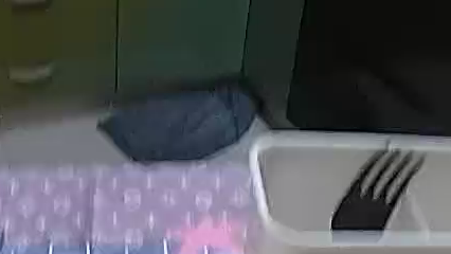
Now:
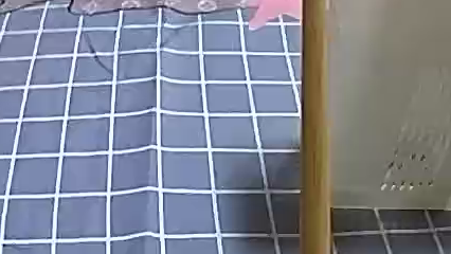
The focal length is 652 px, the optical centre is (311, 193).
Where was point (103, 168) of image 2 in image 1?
out of view
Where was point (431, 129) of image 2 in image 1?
out of view
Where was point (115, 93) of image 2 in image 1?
out of view
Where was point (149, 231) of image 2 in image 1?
out of view
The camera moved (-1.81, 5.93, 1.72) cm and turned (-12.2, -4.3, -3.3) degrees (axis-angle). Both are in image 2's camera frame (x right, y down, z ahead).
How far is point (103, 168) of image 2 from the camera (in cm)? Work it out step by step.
Match in image 1: out of view, so can't triangulate
Estimated depth ≈ 32.1 cm
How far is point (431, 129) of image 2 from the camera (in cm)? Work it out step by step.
Match in image 1: out of view, so can't triangulate
Estimated depth ≈ 28.2 cm
